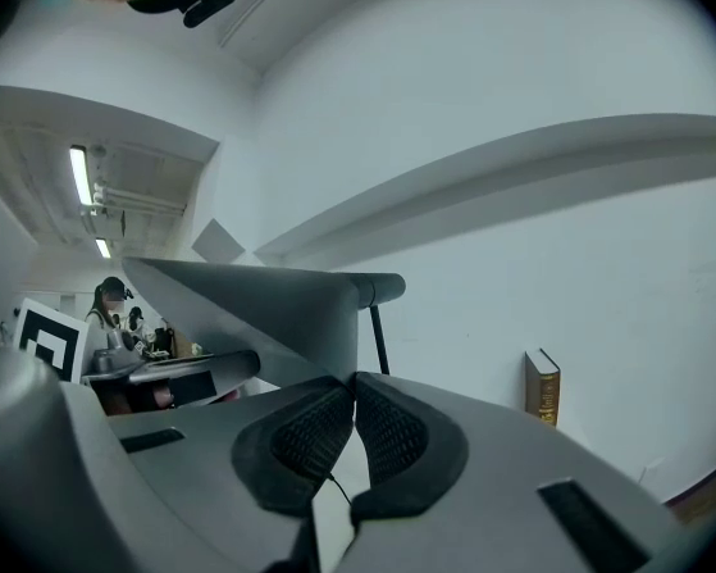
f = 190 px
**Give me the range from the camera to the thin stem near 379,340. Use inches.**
The depth is 10 in.

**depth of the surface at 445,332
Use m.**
Maybe 0.53 m.

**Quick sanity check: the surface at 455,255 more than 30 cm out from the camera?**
yes

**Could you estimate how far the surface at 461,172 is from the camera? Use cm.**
The camera is 44 cm from the surface at 461,172.

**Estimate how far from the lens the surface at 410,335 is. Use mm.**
583 mm, roughly.

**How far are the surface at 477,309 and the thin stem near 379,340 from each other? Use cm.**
I'd say 38 cm.

